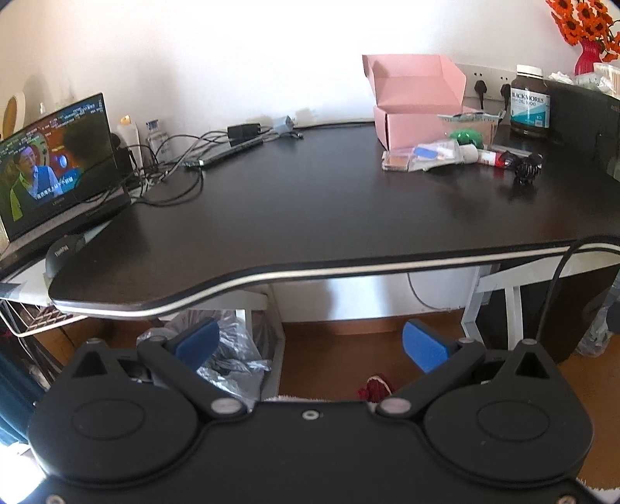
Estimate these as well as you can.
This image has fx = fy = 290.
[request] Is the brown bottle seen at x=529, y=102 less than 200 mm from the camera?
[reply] No.
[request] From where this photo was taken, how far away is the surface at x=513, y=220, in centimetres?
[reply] 20.3 cm.
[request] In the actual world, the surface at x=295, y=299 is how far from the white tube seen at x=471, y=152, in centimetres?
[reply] ~79.5 cm
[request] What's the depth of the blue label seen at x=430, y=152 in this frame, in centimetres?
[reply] Roughly 32.2 cm.
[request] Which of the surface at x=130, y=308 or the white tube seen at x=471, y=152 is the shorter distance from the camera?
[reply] It looks like the surface at x=130, y=308 is nearer.
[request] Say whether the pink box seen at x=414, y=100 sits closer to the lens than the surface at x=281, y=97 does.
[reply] Yes.
